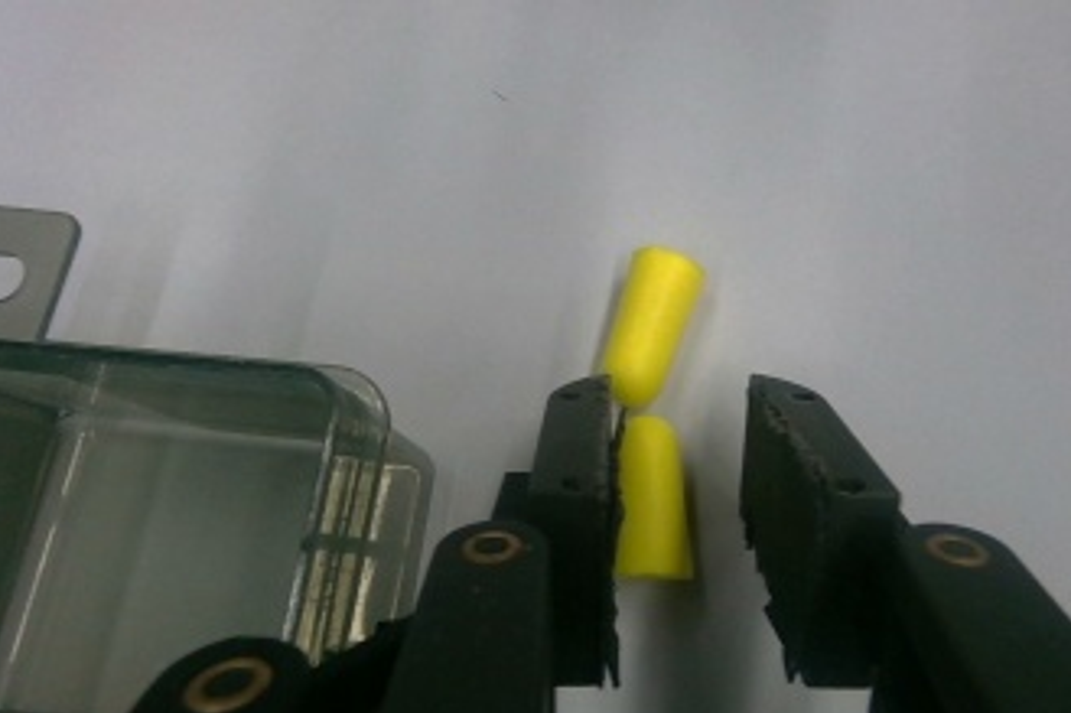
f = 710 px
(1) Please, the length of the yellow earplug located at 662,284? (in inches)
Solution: 1.0in.
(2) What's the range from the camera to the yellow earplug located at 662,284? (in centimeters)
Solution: 11.1cm.
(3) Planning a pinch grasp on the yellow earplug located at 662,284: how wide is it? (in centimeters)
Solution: 1.0cm.
